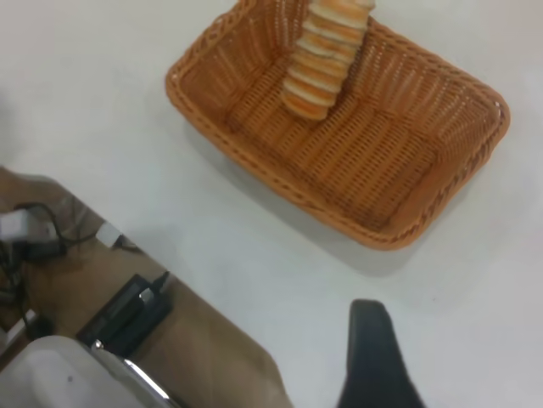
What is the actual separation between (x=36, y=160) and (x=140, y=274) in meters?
0.85

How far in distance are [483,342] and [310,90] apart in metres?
0.29

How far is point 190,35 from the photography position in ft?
2.07

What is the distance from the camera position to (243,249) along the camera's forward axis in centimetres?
53.7

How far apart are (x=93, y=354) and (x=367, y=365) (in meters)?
0.83

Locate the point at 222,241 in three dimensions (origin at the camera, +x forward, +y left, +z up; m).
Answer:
(0.542, 0.047, -0.036)

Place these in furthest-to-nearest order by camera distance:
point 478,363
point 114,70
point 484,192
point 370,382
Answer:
point 114,70
point 484,192
point 478,363
point 370,382

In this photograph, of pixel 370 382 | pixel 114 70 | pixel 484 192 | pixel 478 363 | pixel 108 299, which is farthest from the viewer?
pixel 108 299

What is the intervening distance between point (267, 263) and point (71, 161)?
25.3 cm

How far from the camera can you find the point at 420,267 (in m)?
0.52

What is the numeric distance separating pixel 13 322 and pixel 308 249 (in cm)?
109.8

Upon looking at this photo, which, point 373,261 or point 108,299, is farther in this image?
point 108,299

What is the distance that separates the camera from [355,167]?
548mm

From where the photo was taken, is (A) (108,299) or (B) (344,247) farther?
(A) (108,299)

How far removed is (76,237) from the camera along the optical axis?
57.27 inches

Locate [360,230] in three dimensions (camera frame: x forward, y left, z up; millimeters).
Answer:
(441, -79, -19)

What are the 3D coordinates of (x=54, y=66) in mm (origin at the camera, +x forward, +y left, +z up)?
(633, 258, 172)

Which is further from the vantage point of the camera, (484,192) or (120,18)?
(120,18)

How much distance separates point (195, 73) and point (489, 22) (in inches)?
13.67

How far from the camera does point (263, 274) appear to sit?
1.728ft

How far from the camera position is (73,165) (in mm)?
586

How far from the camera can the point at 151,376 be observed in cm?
132.3

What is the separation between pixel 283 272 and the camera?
1.723 ft
